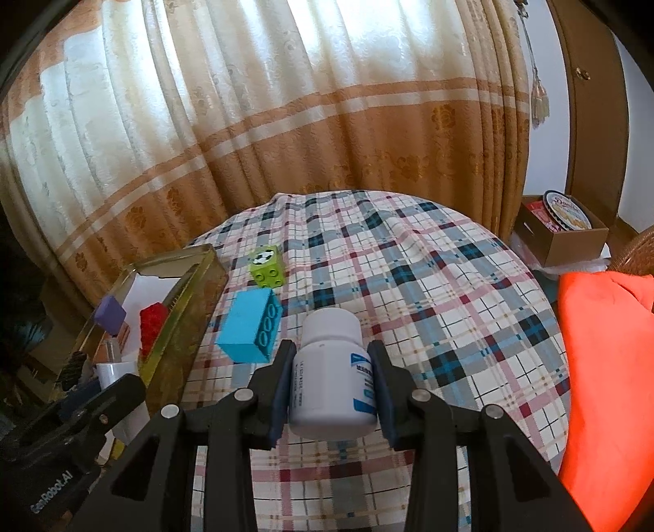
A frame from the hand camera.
To fit around the blue brick located at (251, 330), the fingers should spread 5.0cm.
Out of the checked cloth located at (429, 295) and the white pill bottle located at (333, 387), the one further from the camera is the checked cloth.
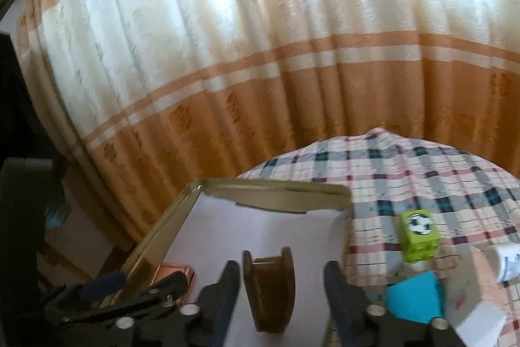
To fit around the brown comb located at (269, 287), the fingers should spread 2.9cm.
Out of the brown comb located at (269, 287) and the checked desk located at (462, 190), the one further from the camera is the checked desk.
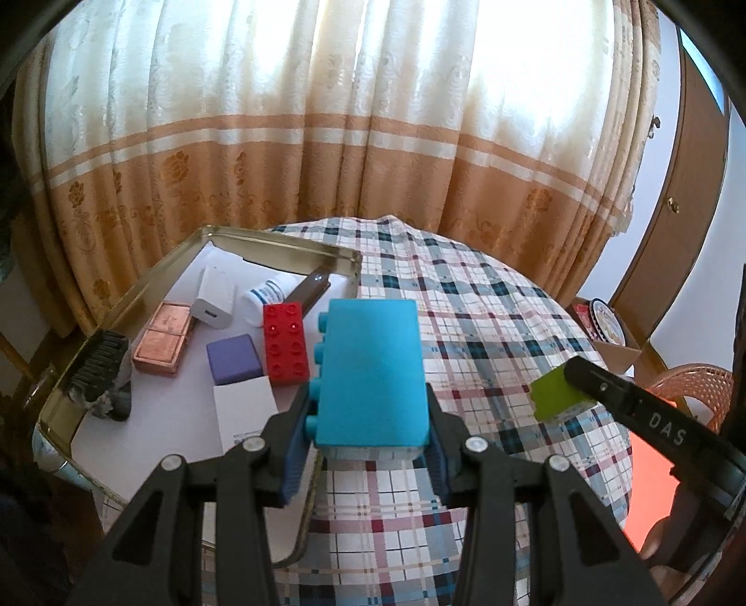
Out of the gold metal tray located at (336, 254) and the small bottle located at (266, 299), the one further from the camera is the gold metal tray.
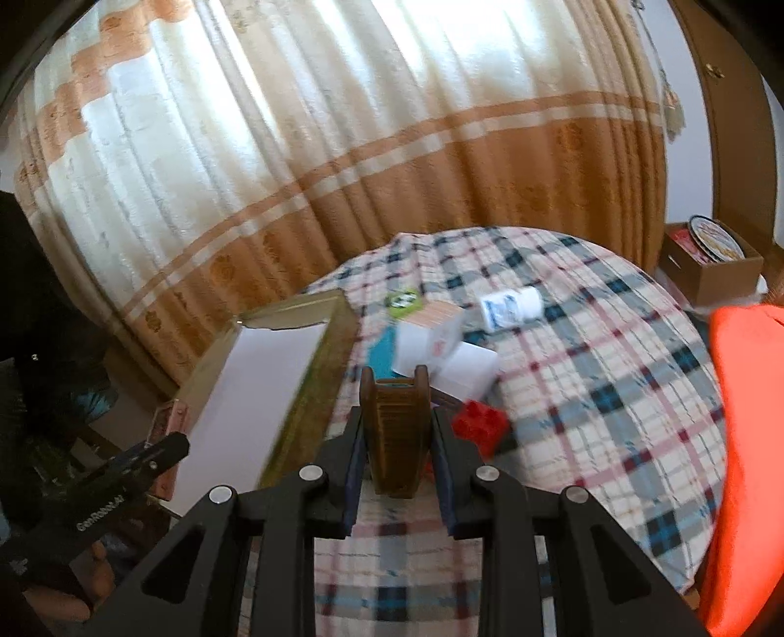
Out of the checked tablecloth located at (588, 382) and the white pill bottle located at (510, 306), the one further from the camera is the white pill bottle.
